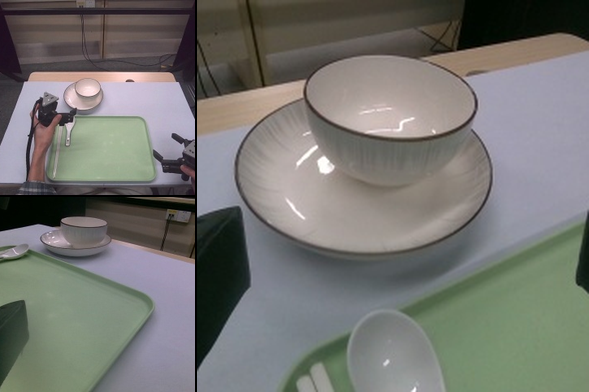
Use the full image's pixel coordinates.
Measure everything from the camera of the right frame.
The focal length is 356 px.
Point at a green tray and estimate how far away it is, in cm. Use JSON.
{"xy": [535, 319], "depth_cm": 20.0}
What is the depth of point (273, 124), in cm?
28.4
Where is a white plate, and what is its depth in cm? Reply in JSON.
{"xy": [300, 200], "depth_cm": 25.5}
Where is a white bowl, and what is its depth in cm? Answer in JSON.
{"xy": [390, 115], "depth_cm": 28.5}
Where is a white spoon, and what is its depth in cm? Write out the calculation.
Pixel: (395, 360)
Opposite edges: (347, 350), (434, 350)
Apparent size = 434 - 347 = 87 px
Real size ≈ 4.4 cm
Depth = focal length · real size / apparent size = 356 · 4.4 / 87 = 18.0 cm
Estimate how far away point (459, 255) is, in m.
0.234
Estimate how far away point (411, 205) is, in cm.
25.6
